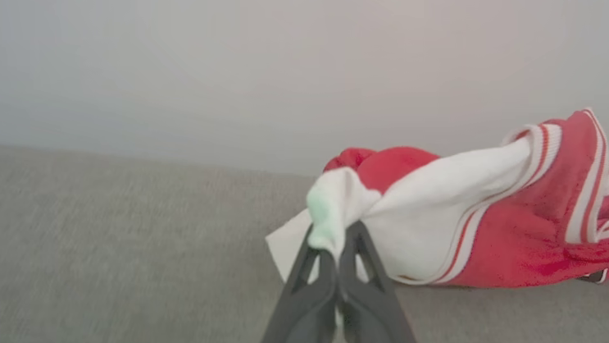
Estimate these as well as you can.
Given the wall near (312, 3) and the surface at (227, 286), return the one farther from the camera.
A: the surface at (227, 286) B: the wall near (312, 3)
B: the wall near (312, 3)

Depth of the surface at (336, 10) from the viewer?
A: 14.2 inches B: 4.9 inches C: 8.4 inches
A: 14.2 inches

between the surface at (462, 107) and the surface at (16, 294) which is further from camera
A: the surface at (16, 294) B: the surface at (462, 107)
B: the surface at (462, 107)

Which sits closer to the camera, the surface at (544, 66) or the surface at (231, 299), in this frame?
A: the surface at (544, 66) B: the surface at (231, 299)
B: the surface at (231, 299)

